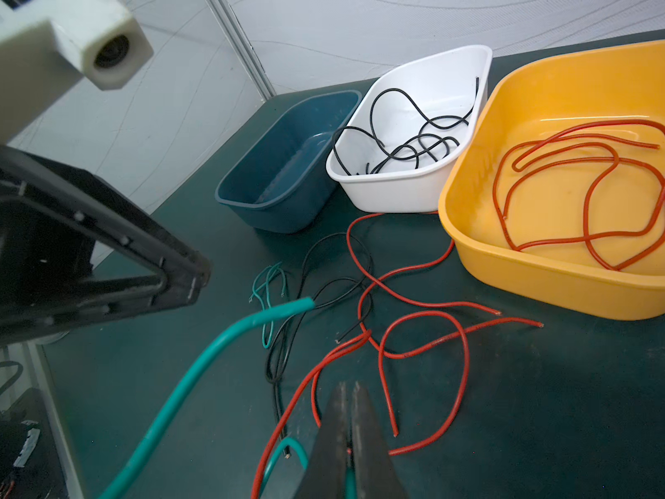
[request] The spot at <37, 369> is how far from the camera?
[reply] about 44.4cm
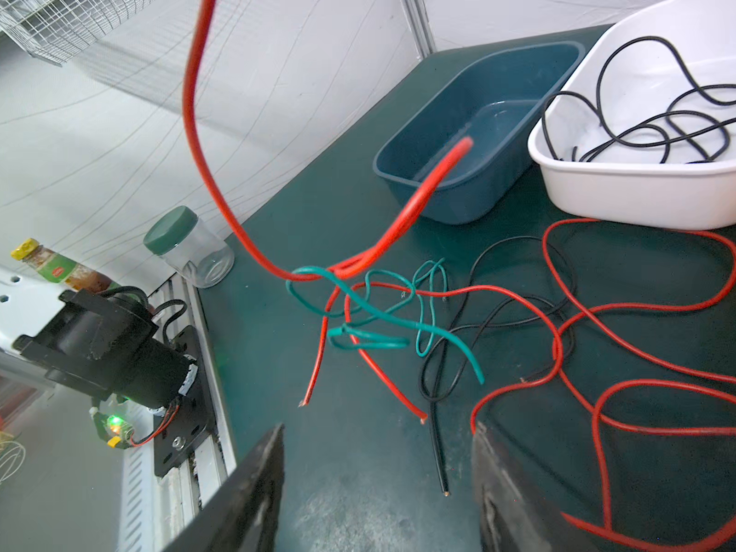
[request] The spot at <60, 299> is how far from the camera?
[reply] about 29.8cm
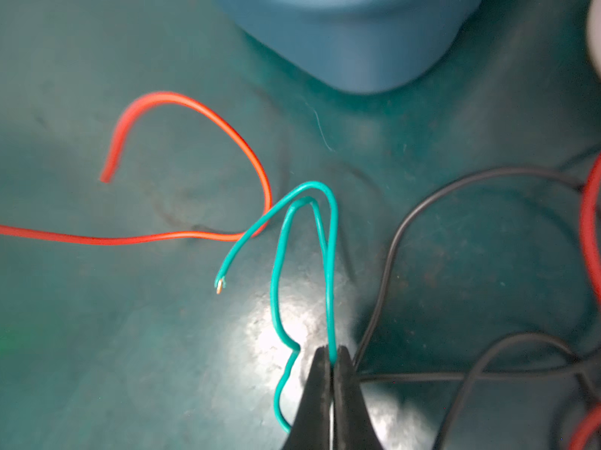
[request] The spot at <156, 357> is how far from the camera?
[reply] about 15.2cm
